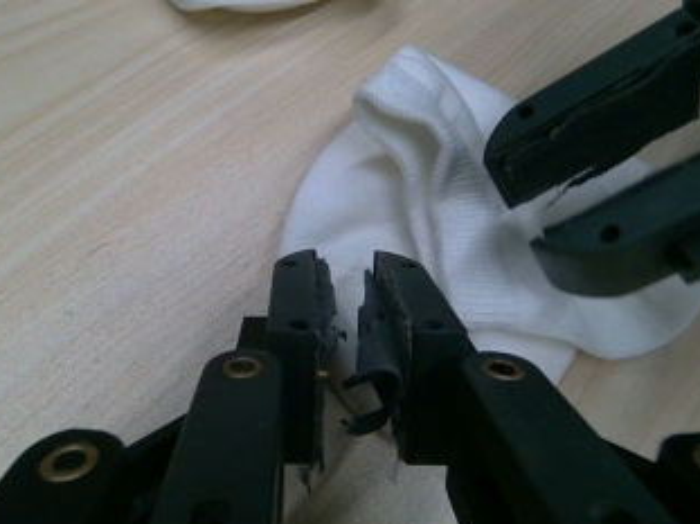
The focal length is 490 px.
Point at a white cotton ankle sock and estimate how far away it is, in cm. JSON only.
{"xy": [397, 196], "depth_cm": 12.2}
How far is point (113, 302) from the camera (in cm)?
11.2
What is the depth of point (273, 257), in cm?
12.2
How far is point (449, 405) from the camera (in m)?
0.07
